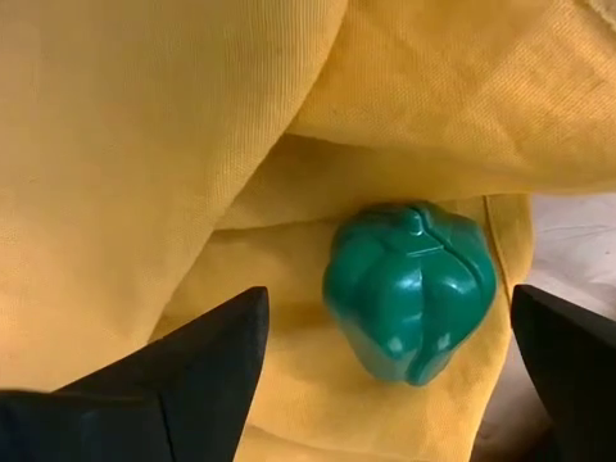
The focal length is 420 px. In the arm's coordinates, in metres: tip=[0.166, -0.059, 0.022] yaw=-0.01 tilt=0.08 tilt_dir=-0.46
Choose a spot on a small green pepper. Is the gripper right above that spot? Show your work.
Small green pepper: at (411, 308)
Going straight down, the gripper lands at: (396, 302)
Gap right in the image ≈ 0.003 m
Gap up in the image ≈ 0.000 m
Image right, in the arm's axes = (cos(yaw), sin(yaw)) = (cos(-0.01), sin(-0.01)) = (1.000, -0.010)
Image up, in the arm's axes = (-sin(yaw), cos(yaw)) = (0.010, 1.000)
Move = gap right × image right + gap up × image up = 0.003 × (1.000, -0.010) + 0.000 × (0.010, 1.000) = (0.003, 0.000) m
Target = tip + move = (0.166, -0.059) + (0.003, 0.000) = (0.169, -0.059) m
Length of the move = √(0.003² + 0.000²) = 0.003 m
Lined up (within 0.02 m)? 0.003 < 0.02, so yes
